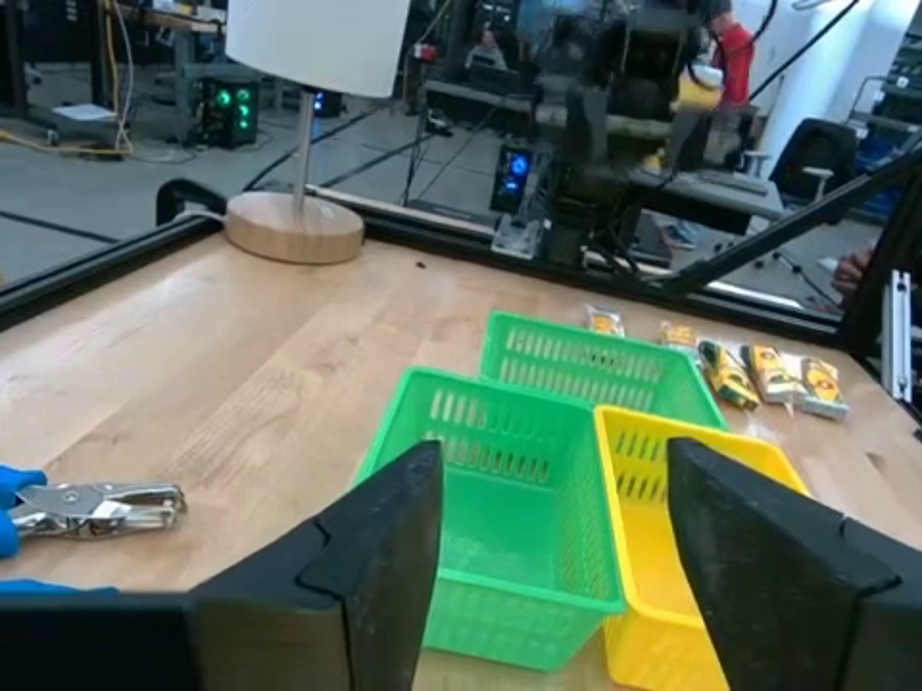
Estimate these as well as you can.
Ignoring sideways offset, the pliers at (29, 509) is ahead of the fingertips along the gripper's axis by 5 in.
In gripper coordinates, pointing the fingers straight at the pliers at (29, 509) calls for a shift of 8 in to the left and 4 in down.
